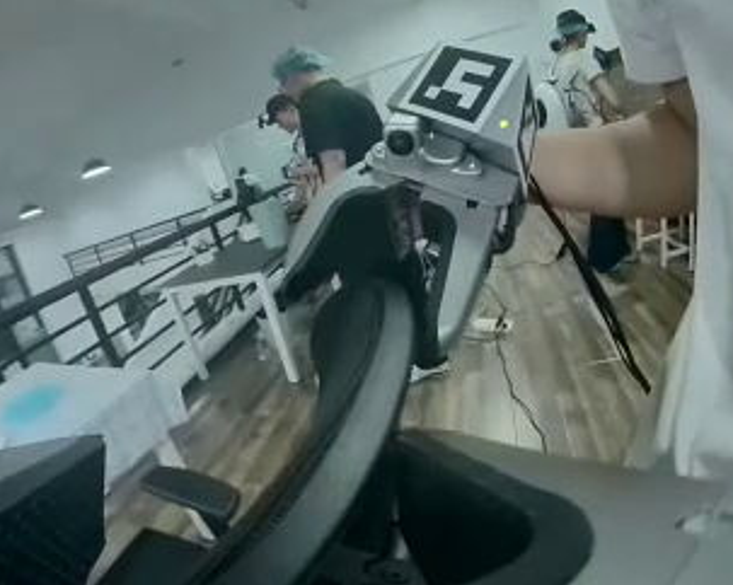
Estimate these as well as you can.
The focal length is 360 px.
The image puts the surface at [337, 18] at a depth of 4.36 m.
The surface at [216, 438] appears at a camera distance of 1.73 m.
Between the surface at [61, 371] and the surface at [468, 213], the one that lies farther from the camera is the surface at [61, 371].
